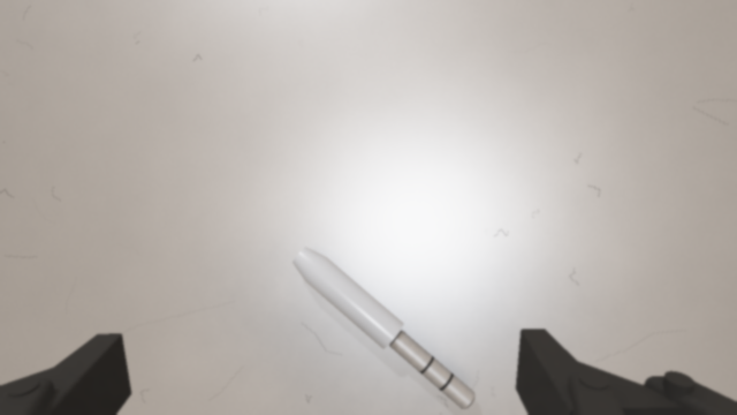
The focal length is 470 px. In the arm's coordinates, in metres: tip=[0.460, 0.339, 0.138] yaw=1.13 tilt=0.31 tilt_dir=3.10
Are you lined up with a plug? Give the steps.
Plug: pixel (377, 322)
Spot straight below the gripper: (352, 319)
Gap right in the image ≈ 0.009 m
Gap up in the image ≈ 0.002 m
Image right, in the arm's axes = (cos(yaw), sin(yaw)) = (cos(1.13), sin(1.13)) = (0.427, 0.904)
Image up, in the arm's axes = (-sin(yaw), cos(yaw)) = (-0.904, 0.427)
Move = gap right · image right + gap up · image up = 0.009 · (0.427, 0.904) + 0.002 · (-0.904, 0.427) = (0.002, 0.009) m
New position = tip + move = (0.460, 0.339) + (0.002, 0.009) = (0.462, 0.348) m
Length of the move = √(0.002² + 0.009²) = 0.009 m
Lined up (within 0.02 m)? 0.009 < 0.02, so yes
